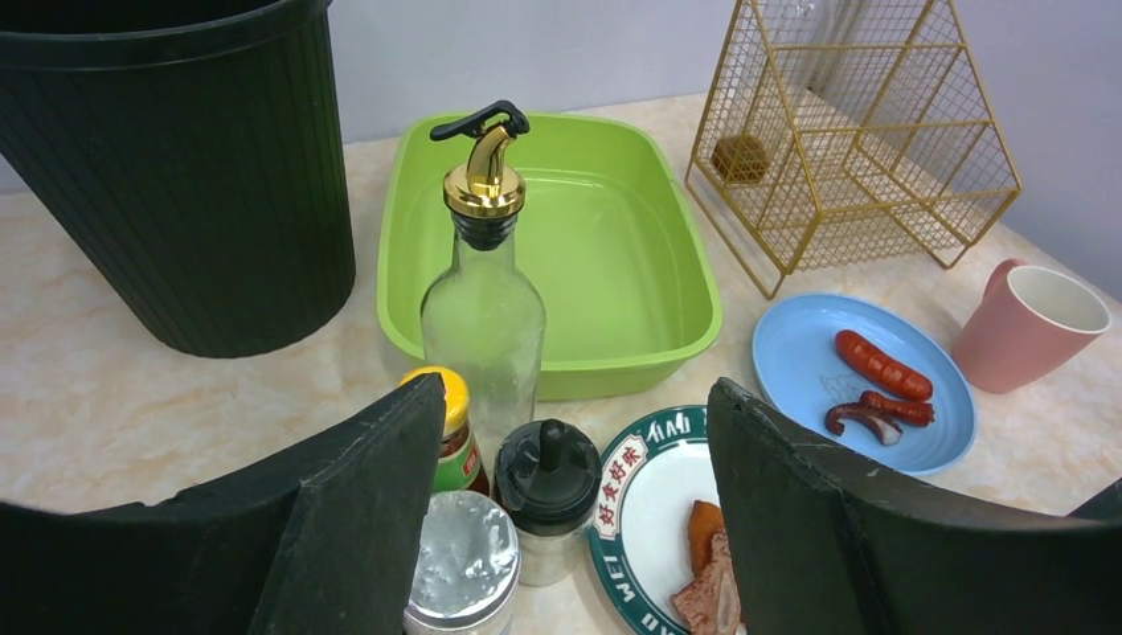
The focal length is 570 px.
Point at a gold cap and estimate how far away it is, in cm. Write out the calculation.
Position in the image: (484, 185)
Opposite edges: (475, 113), (498, 217)
Size in pixels = sqrt((498 - 475)**2 + (217 - 113)**2) = 107 px
True size ~ 4.3 cm
Distance = focal length * true size / size in pixels = 570 * 4.3 / 107 = 22.9 cm
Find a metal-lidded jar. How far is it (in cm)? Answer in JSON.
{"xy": [469, 558], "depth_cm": 24.7}
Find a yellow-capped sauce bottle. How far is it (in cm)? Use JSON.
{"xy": [461, 475], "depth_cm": 28.0}
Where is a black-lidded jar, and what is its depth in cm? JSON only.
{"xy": [547, 463], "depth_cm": 31.6}
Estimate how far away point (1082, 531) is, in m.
0.041
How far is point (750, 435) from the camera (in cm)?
11.2
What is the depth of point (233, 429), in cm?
43.4
